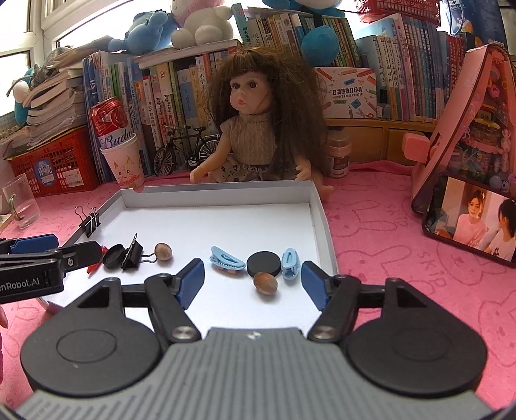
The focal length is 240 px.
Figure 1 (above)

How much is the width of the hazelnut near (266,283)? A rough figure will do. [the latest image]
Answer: 21 millimeters
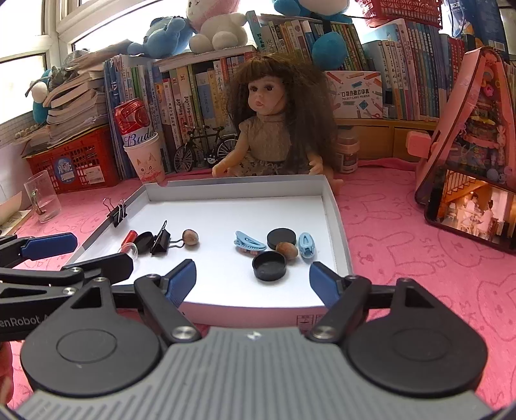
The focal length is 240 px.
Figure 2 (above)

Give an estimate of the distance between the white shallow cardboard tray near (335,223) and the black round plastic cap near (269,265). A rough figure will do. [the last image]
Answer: 87 millimeters
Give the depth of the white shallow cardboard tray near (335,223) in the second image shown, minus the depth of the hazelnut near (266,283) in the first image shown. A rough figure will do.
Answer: 61 millimeters
